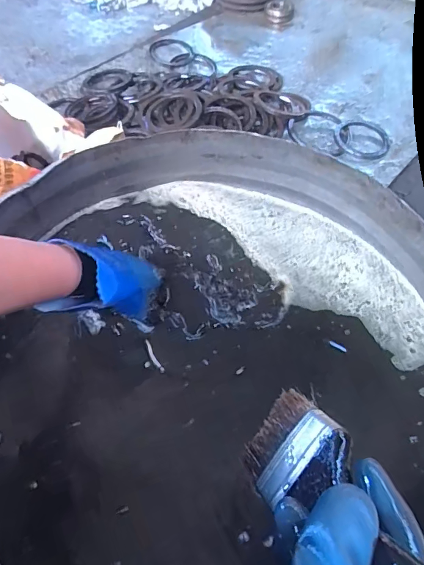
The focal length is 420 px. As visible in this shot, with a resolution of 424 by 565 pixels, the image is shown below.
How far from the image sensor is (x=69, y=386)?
0.448 meters

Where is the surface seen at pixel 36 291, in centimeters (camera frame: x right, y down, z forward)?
(-14.9, 0.8, 35.6)

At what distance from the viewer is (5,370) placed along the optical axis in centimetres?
46.0

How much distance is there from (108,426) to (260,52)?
1.221 metres

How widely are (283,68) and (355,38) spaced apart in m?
0.269

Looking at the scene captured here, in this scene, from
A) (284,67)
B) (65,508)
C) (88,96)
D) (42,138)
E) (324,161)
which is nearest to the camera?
(65,508)

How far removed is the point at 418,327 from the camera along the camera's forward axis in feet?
1.613

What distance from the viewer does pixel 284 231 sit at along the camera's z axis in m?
0.573

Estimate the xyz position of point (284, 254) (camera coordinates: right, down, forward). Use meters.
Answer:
(0.096, -0.037, 0.550)

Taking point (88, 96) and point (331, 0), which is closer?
point (88, 96)

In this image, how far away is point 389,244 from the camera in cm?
51.9

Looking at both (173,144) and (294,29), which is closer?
(173,144)

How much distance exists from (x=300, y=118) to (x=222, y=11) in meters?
0.574

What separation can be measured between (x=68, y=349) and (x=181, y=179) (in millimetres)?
278

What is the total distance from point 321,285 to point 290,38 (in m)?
1.093

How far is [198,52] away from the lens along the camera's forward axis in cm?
127.0

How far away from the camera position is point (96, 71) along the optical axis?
3.887 ft

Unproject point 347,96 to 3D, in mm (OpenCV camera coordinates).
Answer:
(372, -512, 1147)

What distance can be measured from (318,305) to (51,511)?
35.8 centimetres

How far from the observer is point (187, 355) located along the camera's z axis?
1.564 feet

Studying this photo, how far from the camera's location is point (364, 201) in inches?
20.37

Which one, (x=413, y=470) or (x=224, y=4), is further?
(x=224, y=4)

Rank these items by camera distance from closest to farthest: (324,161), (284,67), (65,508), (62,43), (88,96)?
(65,508), (324,161), (88,96), (284,67), (62,43)
